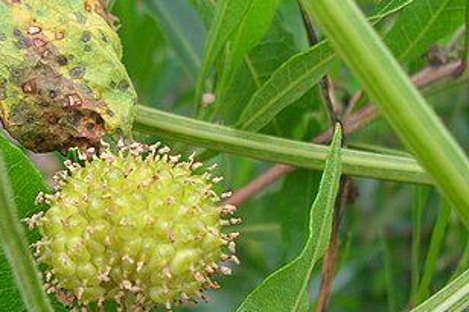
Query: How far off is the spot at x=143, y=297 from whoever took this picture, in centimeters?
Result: 21.2 centimeters
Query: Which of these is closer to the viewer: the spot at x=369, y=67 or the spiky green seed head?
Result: the spot at x=369, y=67
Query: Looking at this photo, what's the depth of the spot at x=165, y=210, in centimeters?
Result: 21.2 centimeters
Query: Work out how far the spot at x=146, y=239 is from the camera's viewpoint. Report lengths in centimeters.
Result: 21.0 centimeters
